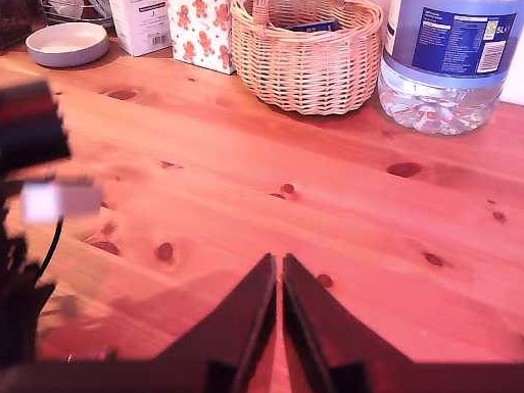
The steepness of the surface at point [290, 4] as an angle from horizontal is 87 degrees.
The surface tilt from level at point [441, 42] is 90 degrees.
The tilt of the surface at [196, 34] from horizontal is 88 degrees.
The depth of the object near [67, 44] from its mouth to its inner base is 19 mm.
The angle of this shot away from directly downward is 48 degrees.
